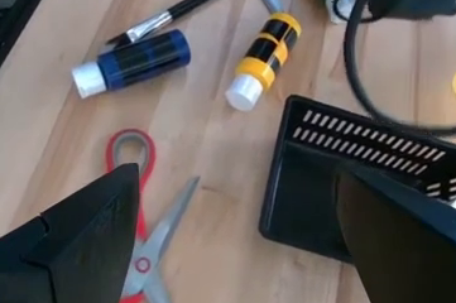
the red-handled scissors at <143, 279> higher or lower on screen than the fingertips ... lower
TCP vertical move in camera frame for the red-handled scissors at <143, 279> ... down
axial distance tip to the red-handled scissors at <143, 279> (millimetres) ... 137
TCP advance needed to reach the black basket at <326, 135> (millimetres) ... 216
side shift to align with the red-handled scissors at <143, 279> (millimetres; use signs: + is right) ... -56
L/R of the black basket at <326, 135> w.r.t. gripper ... right
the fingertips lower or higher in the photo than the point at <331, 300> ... higher
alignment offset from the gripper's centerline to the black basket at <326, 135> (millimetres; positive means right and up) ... 88, -79
